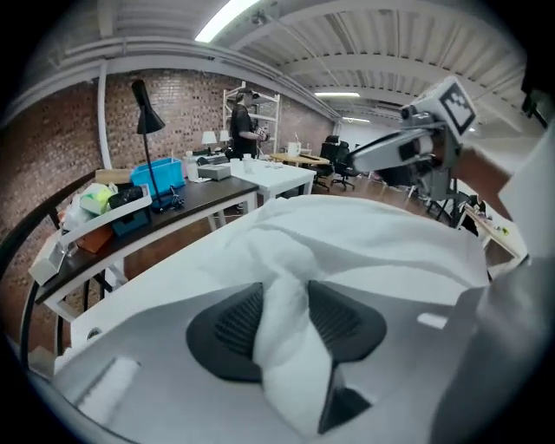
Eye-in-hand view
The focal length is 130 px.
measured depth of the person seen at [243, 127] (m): 1.2
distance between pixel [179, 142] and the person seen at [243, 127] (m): 1.5
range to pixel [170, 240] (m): 1.3
